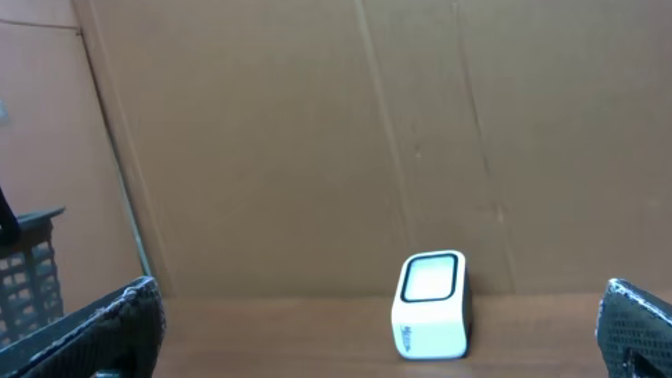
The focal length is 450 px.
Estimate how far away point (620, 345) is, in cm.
8.7
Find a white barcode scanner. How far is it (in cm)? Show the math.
Position in the image: (433, 294)
Endpoints: (431, 253), (431, 359)
Apparent size = 359 − 253 = 106 px
True size ≈ 13.7 cm
Depth = focal length × true size / apparent size = 450 × 13.7 / 106 = 58.2 cm
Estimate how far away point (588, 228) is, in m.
0.596
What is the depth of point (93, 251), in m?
1.019
